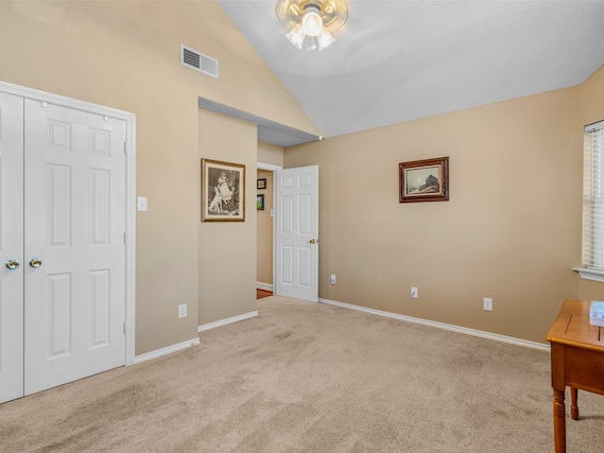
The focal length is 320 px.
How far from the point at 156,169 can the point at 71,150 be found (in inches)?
24.1

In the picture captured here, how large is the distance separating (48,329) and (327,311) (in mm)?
2890

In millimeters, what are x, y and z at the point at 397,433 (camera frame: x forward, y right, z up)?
(1770, 544, -1172)

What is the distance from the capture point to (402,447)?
1658 mm

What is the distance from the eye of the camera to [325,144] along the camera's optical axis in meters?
4.68

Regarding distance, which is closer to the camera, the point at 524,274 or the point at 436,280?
the point at 524,274

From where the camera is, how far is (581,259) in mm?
2676

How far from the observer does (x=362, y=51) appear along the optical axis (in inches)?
124

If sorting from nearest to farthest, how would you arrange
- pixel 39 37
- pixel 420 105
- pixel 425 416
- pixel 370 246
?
pixel 425 416 → pixel 39 37 → pixel 420 105 → pixel 370 246

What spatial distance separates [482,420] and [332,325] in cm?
196

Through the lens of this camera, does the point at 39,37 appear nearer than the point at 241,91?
Yes

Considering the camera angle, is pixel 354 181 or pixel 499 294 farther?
pixel 354 181

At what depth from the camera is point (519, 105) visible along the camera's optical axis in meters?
3.00

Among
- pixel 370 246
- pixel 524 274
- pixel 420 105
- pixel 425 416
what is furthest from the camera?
pixel 370 246

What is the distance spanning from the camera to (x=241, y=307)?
156 inches

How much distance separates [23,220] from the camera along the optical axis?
7.34 feet

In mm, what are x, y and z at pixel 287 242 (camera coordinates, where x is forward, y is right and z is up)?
(5010, -224, -251)

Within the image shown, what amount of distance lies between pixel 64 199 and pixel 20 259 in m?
0.47

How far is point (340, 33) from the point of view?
9.88 ft

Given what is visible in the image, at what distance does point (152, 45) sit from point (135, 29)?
0.51 feet

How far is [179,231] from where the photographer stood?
305cm

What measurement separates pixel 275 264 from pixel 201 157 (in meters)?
2.24

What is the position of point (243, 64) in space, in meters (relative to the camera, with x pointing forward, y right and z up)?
(3.52, -0.63, 1.78)
